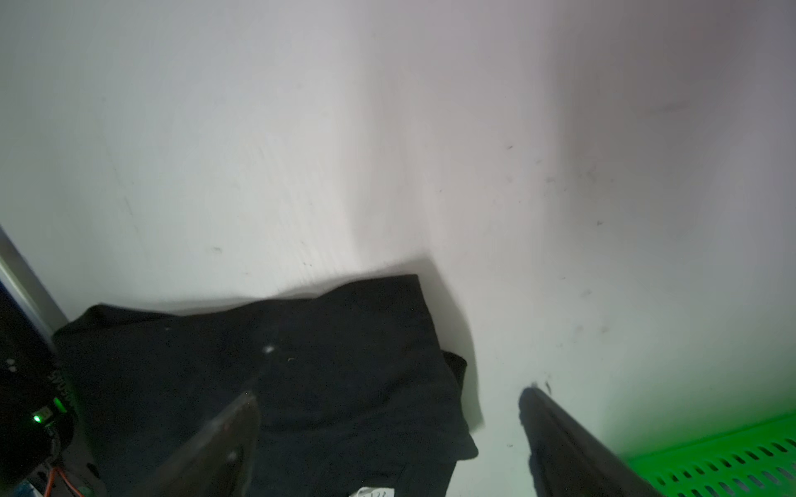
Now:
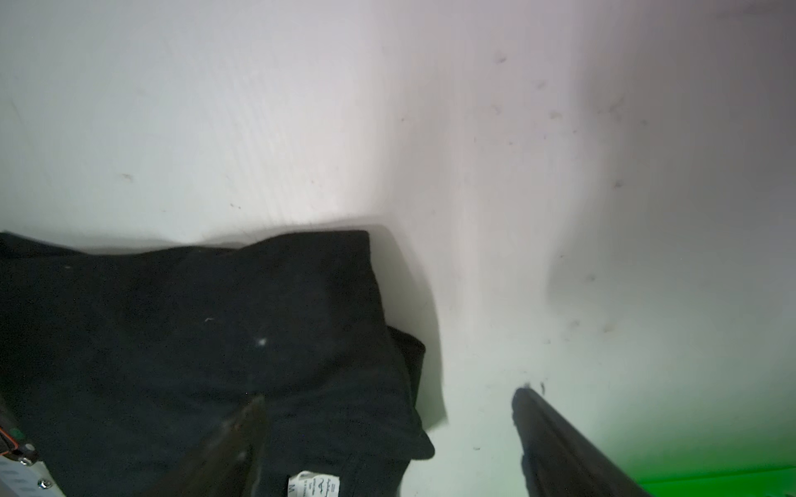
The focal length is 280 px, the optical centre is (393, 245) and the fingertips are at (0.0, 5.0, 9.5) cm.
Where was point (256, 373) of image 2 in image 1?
[326, 401]
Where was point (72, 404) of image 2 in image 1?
[161, 450]
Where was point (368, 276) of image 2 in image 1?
[423, 310]
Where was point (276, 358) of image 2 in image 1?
[344, 386]
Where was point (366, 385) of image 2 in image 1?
[422, 400]
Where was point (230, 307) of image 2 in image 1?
[305, 347]
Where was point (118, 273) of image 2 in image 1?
[211, 329]
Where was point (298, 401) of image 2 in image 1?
[361, 421]
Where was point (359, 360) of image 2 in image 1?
[417, 379]
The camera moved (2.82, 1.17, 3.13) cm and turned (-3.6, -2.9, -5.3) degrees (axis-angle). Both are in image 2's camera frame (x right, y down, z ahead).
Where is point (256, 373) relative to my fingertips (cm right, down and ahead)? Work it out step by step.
In image 1: (326, 401)
Lens distortion: small
With the camera's turn undone = (326, 401) rotated by (3.6, 2.9, 5.3) degrees = (330, 371)
Shift in x = 330 - 256 = 74 px
Pixels from centre = 330 - 393 = -63 px
Depth = (focal length · move right - pixels from centre · move ahead) / shift = (280 · 2.82 - (-63) · 3.13) / 74 = (789.6 - (-197.19)) / 74 = 986.79 / 74 = 13.3 cm
Right of the camera ≈ -6.5 cm
Down from the camera ≈ 5.7 cm
From the fingertips = (right, down, depth) - fingertips = (-6.5, 5.7, 13.3) - (0.0, 5.0, 9.5) = (-6.5, 0.7, 3.8) cm
If I closed now, would that point be between the fingertips? no
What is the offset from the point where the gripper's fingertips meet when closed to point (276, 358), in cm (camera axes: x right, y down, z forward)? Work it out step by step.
In image 1: (344, 386)
Lens distortion: small
With the camera's turn undone = (344, 386) rotated by (3.6, 2.9, 5.3) degrees = (348, 359)
Shift in x = 348 - 276 = 72 px
Pixels from centre = 348 - 393 = -45 px
Depth = (focal length · move right - pixels from centre · move ahead) / shift = (280 · 2.82 - (-45) · 3.13) / 72 = (789.6 - (-140.85)) / 72 = 930.45 / 72 = 12.9 cm
Right of the camera ≈ -5.4 cm
Down from the camera ≈ 4.9 cm
From the fingertips = (right, down, depth) - fingertips = (-5.4, 4.9, 12.9) - (0.0, 5.0, 9.5) = (-5.4, -0.1, 3.4) cm
If I closed now, would that point be between the fingertips? no
